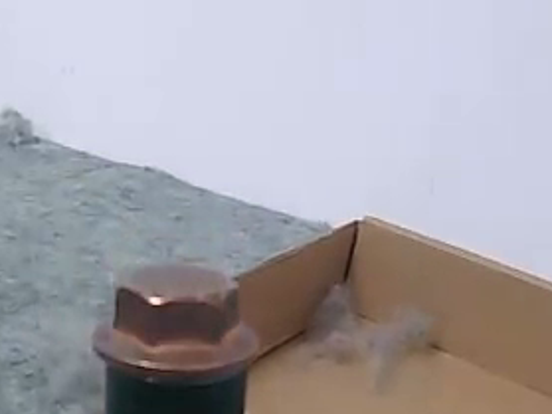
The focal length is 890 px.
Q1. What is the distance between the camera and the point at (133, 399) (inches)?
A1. roughly 4.4 in

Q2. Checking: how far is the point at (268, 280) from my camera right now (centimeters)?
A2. roughly 38.9 cm

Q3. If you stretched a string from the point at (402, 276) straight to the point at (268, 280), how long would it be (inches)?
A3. roughly 3.0 in

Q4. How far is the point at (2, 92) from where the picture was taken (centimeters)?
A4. roughly 61.1 cm

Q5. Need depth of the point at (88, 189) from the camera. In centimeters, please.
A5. roughly 53.1 cm

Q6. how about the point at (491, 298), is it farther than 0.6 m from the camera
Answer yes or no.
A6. no

